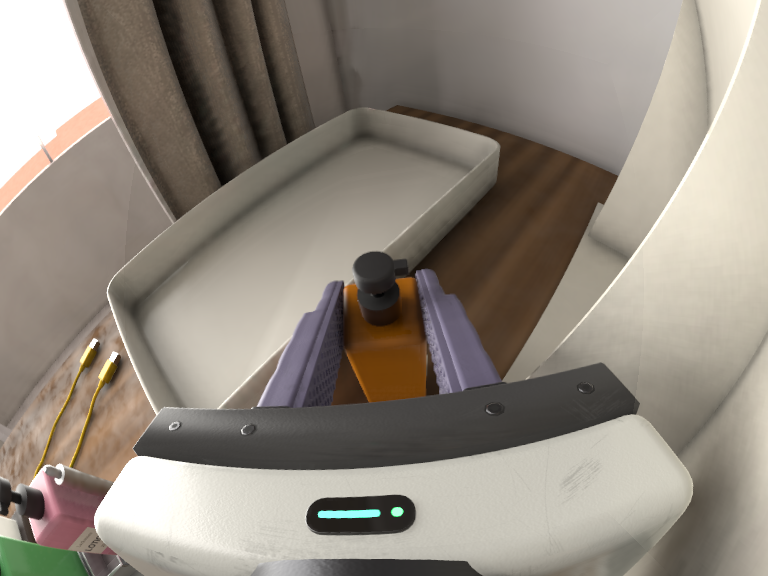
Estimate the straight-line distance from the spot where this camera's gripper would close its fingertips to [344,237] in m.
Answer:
0.190

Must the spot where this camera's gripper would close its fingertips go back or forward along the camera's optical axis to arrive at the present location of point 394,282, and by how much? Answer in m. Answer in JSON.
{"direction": "back", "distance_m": 0.054}

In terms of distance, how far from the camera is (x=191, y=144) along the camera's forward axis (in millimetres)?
408

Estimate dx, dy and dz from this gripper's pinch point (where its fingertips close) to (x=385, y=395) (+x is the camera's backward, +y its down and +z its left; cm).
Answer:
(-1.7, 7.3, -0.2)

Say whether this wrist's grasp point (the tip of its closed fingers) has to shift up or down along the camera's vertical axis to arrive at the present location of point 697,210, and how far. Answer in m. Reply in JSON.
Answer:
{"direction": "up", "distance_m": 0.021}

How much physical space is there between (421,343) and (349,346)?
37 mm

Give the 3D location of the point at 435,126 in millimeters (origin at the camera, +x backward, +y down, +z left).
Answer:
(-437, -234, -75)

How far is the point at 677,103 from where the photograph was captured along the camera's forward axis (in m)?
0.173

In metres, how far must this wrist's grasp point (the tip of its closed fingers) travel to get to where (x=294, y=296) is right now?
0.158

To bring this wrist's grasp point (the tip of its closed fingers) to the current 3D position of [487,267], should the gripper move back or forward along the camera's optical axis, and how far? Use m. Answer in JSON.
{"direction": "forward", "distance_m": 0.127}

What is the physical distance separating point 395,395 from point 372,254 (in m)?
0.118

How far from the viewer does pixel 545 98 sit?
440 millimetres

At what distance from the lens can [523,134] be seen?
0.519m

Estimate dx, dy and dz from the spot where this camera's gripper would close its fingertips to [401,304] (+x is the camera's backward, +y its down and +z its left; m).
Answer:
(0.032, 0.006, -0.010)

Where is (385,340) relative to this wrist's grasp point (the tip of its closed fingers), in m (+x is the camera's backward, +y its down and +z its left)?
(0.041, 0.024, -0.002)

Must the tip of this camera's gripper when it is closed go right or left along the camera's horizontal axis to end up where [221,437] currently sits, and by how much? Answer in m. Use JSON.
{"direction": "left", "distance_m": 0.039}

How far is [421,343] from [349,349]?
0.122 feet

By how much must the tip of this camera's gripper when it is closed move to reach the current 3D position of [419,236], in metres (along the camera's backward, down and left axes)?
(-0.109, -0.053, -0.036)

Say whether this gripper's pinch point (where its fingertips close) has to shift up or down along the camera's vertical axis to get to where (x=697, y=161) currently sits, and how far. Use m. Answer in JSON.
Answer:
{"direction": "up", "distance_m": 0.030}

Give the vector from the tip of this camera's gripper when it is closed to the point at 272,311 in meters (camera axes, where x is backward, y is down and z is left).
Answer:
(-0.119, 0.021, 0.114)
